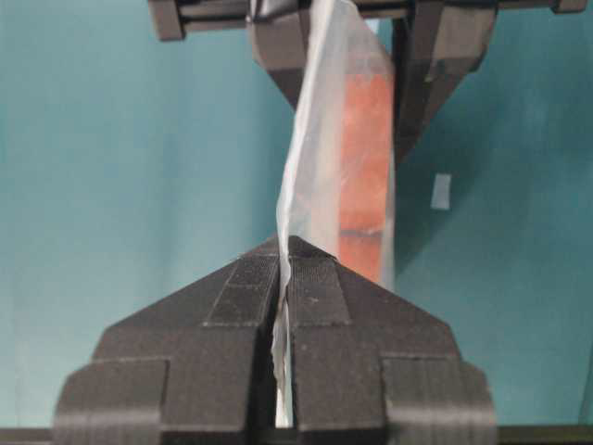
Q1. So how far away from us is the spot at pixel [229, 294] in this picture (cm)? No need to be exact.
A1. Around 11 cm.

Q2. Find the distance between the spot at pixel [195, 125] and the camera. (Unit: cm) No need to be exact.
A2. Close to 32 cm.

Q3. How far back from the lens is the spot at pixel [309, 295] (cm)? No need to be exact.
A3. Roughly 11 cm.

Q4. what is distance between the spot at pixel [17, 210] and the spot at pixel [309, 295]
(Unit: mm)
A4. About 297 mm, straight-line.

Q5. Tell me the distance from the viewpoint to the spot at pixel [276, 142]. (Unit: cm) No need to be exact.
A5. Close to 32 cm.

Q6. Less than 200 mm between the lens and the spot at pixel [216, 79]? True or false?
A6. false

